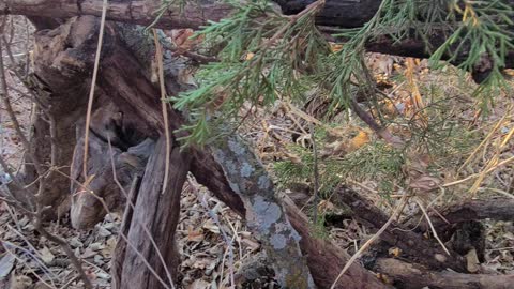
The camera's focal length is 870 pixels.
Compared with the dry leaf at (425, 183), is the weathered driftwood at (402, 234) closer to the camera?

no

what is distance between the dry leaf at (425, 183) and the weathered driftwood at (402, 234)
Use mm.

472 millimetres

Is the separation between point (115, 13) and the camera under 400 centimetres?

yes

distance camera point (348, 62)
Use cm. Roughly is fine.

167 centimetres

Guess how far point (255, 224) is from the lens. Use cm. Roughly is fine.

228 centimetres

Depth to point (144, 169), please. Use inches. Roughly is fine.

94 inches

